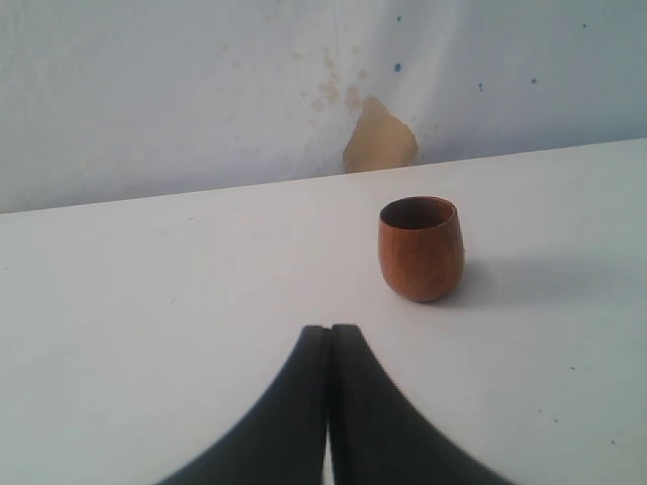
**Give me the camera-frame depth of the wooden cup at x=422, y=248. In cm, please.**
Roughly 40.1 cm.

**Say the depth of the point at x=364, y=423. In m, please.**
Roughly 0.075 m.

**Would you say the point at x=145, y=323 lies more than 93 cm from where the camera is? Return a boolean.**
False

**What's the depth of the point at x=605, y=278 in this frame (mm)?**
Roughly 429 mm.

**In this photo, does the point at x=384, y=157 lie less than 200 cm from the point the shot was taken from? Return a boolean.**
True

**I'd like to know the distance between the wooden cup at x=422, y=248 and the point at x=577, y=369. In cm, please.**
Roughly 13.6 cm.

